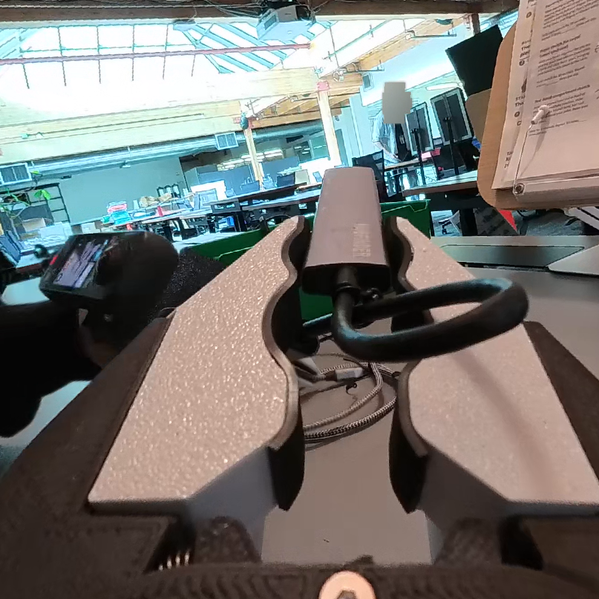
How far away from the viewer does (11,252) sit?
5275mm

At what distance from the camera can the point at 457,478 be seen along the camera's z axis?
2.63 inches

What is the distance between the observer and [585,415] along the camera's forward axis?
72 mm

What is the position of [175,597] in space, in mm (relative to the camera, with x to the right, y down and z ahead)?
(-12, 30, 54)

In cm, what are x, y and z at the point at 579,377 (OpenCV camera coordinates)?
(4.7, 1.3, 7.8)

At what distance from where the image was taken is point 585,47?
43.9cm

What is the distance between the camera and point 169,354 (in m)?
0.088

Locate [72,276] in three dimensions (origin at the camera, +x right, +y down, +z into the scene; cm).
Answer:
(-12.1, -1.4, 27.9)

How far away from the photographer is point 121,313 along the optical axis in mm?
252

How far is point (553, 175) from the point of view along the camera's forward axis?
1.444 ft

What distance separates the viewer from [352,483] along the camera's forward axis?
26.2cm

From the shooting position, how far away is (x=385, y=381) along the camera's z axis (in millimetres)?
367
